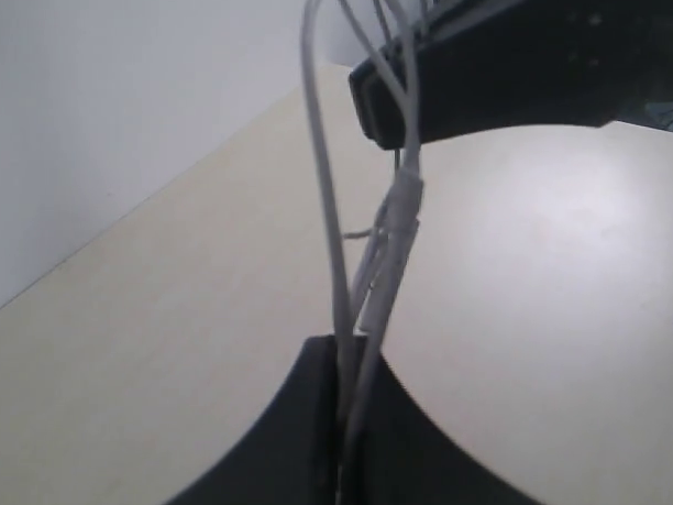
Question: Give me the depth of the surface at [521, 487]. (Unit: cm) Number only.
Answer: 45.4

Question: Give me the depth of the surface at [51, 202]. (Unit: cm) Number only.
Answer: 64.0

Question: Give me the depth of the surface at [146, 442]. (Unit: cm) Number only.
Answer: 50.1

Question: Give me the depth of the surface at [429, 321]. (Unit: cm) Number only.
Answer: 58.2

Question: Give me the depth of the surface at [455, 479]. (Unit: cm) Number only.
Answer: 6.7

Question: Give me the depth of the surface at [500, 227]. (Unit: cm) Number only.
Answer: 68.6

